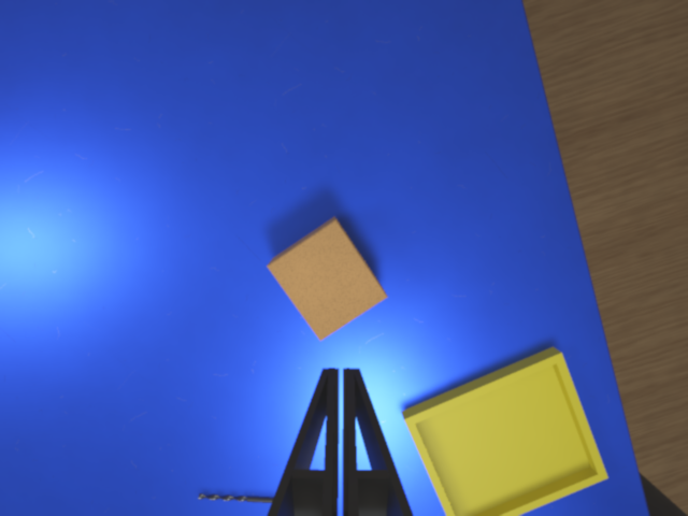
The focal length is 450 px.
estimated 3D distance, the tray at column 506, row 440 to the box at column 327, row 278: 19.9 cm.
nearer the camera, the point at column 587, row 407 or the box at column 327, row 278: The box at column 327, row 278.
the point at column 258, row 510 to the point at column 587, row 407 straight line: 27.3 cm.
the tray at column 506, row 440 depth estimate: 35.6 cm.
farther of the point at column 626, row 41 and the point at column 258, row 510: The point at column 626, row 41.
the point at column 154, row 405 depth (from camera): 34.3 cm.
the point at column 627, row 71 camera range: 105.3 cm.
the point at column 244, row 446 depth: 35.1 cm.
